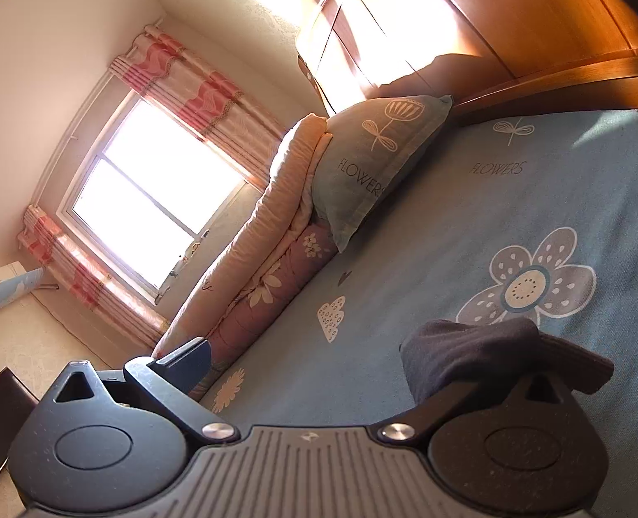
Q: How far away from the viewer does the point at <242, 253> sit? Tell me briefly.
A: 0.823 meters from the camera.
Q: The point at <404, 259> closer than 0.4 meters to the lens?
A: no
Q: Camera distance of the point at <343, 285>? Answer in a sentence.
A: Its depth is about 0.606 meters.
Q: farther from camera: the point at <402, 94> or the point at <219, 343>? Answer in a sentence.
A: The point at <219, 343> is deeper.
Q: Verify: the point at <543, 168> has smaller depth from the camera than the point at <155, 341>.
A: yes
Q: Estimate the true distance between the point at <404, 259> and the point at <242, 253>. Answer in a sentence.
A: I get 0.483 meters.
